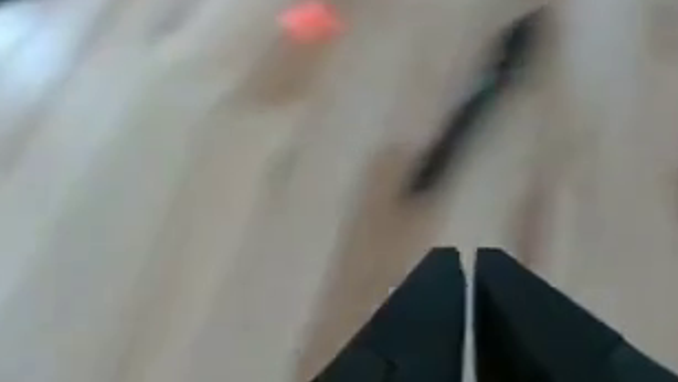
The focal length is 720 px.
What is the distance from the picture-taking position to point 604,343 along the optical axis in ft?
0.235

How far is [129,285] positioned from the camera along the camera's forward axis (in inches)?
12.65

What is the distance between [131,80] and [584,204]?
0.253m

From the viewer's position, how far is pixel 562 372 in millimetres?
66

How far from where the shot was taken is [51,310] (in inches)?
12.61

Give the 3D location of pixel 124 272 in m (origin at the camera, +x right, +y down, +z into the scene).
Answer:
(-0.093, 0.036, 0.327)

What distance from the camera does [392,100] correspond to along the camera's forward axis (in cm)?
36.9

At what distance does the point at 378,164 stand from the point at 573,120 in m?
0.098

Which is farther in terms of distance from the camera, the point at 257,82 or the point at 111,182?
the point at 257,82

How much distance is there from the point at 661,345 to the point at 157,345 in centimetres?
19.9

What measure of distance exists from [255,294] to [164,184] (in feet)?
0.270

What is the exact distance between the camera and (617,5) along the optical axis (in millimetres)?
391

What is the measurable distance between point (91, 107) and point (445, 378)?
0.367 m

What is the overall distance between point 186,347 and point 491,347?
232mm

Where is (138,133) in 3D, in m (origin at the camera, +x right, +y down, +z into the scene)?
(-0.103, -0.030, 0.381)

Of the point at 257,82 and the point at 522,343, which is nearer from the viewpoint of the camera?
the point at 522,343

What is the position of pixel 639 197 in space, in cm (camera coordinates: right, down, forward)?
(13.4, 0.3, 30.8)

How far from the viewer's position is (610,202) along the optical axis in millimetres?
309

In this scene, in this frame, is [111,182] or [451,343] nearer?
[451,343]

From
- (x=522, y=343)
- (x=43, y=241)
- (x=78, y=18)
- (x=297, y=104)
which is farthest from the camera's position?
(x=78, y=18)

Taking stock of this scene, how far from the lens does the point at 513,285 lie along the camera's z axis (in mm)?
89

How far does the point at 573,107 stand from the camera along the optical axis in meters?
0.347

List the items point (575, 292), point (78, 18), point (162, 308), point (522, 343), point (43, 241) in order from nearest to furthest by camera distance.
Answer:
point (522, 343) → point (575, 292) → point (162, 308) → point (43, 241) → point (78, 18)
